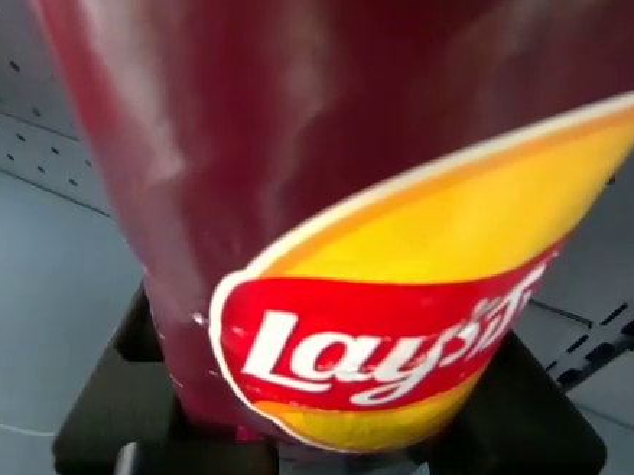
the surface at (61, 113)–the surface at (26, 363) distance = 129 millimeters.
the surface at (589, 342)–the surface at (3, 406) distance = 248 millimeters.
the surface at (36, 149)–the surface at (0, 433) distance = 156 millimeters.
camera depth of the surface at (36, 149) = 262 millimeters.
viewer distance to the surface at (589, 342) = 165 millimeters.
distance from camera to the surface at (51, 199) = 289 millimeters.
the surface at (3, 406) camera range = 213 millimeters.
